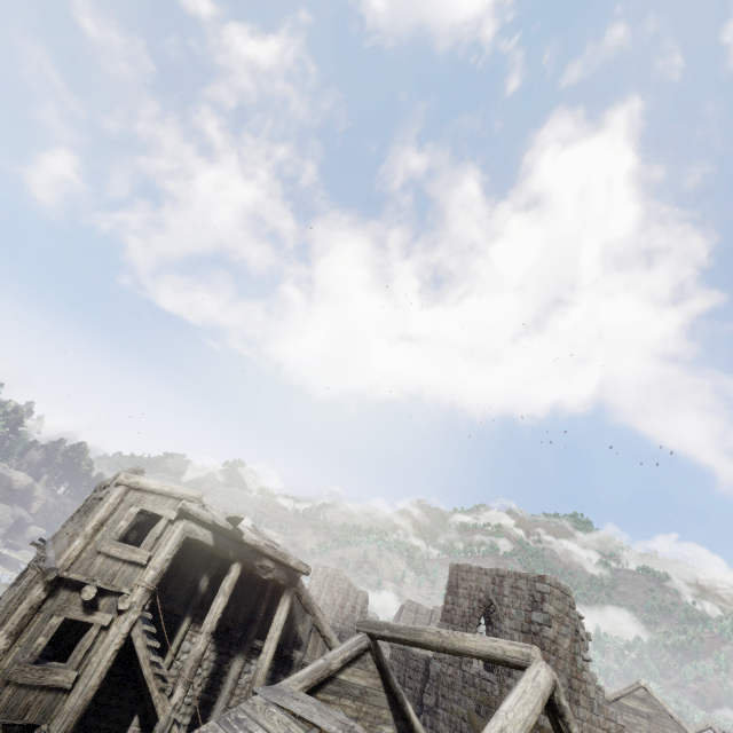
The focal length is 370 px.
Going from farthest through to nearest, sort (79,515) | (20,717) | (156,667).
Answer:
(79,515)
(156,667)
(20,717)

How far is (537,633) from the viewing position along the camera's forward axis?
15.5 m

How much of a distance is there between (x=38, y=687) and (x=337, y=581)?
144 ft

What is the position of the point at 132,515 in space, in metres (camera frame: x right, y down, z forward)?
(-6.87, 4.38, 10.75)

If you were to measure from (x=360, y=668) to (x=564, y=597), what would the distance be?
39.1ft

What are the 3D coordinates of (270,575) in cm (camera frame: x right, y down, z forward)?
(-328, 716, 1255)

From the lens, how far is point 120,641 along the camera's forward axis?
9.66 metres

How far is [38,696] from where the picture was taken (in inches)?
340

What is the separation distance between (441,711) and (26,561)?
66.0 metres

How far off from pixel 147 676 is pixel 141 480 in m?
5.12

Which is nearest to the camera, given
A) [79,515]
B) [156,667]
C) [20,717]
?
[20,717]

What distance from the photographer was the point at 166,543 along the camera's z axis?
433 inches

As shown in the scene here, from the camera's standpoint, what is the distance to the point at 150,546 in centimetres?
1084

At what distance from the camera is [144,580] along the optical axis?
10.4m

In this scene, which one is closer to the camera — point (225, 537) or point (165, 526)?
point (165, 526)

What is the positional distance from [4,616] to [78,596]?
2.65m

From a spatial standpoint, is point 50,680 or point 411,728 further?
point 411,728

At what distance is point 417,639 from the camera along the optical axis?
8.69 meters

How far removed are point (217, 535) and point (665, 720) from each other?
28.4 metres

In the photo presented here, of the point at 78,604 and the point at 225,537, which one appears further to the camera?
the point at 225,537

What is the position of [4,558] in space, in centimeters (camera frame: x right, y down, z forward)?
(-5279, 2794, 5338)

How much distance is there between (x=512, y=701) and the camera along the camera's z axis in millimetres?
5883

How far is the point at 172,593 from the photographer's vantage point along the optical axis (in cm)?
1250
